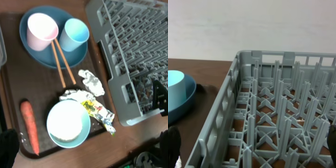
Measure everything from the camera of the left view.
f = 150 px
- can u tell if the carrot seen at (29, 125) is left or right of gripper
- Left.
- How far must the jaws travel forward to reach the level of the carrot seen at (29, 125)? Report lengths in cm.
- Approx. 21.0 centimeters.
